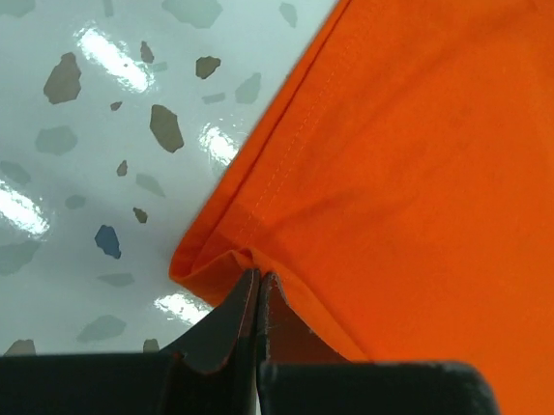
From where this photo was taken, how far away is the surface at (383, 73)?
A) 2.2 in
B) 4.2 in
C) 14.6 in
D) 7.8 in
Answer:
D
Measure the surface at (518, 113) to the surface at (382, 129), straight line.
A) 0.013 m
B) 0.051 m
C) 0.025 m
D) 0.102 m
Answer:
D
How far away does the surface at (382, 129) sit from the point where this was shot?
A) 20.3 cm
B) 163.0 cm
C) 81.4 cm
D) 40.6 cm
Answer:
A
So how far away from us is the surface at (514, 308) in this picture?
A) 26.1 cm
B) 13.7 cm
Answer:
A
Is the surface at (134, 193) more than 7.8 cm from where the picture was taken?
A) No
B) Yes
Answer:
B
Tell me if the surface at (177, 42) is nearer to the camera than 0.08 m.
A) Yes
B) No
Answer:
B
